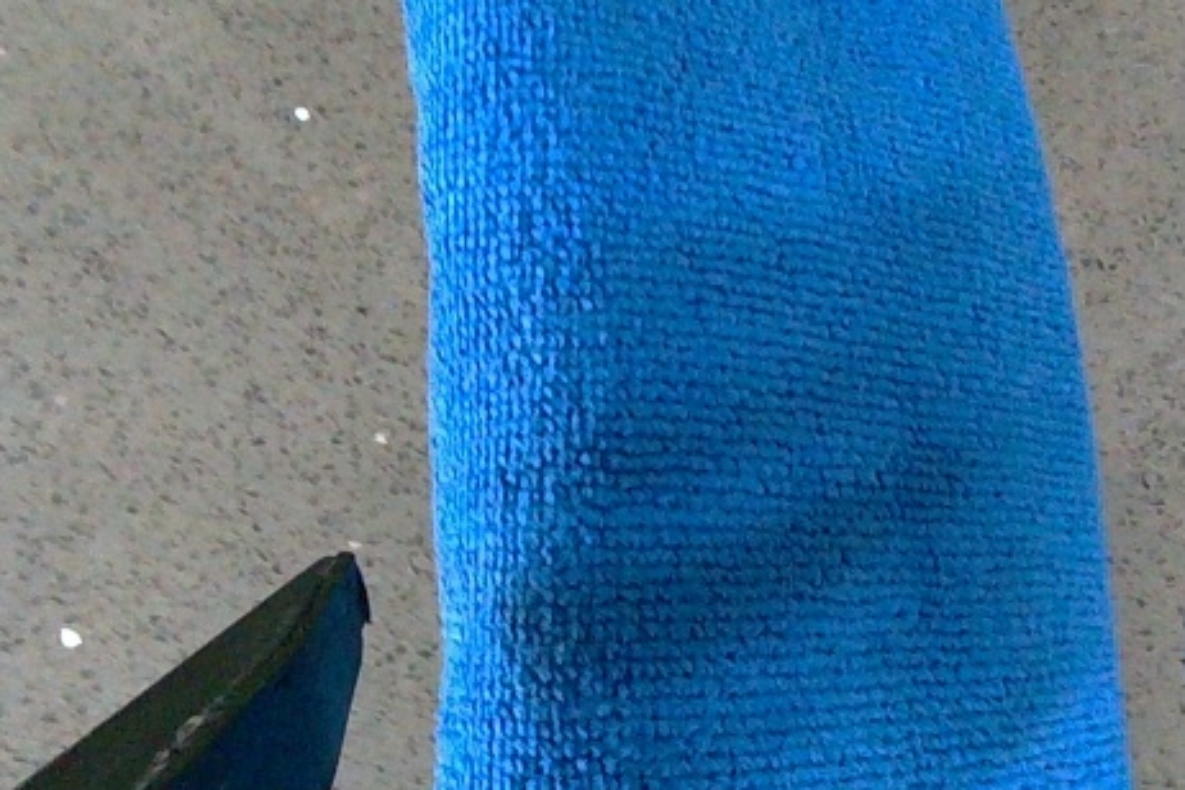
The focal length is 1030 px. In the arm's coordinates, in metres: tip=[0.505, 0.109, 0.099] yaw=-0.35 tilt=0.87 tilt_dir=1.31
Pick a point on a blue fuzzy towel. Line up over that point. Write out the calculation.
Blue fuzzy towel: pixel (739, 421)
Spot straight below the gripper: (764, 627)
Gap right in the picture: about -0.003 m
Gap up in the picture: about 0.026 m
Picture right, in the arm's axes = (cos(yaw), sin(yaw)) = (cos(-0.35), sin(-0.35)) = (0.939, -0.343)
Picture up, in the arm's axes = (-sin(yaw), cos(yaw)) = (0.343, 0.939)
Move = gap right * picture right + gap up * picture up = -0.003 * (0.939, -0.343) + 0.026 * (0.343, 0.939) = (0.006, 0.025) m
New position = tip + move = (0.505, 0.109) + (0.006, 0.025) = (0.511, 0.134) m
Length of the move = sqrt(0.006^2 + 0.025^2) = 0.026 m
Lined up before moving (within 0.02 m)? 0.026 >= 0.02, so no
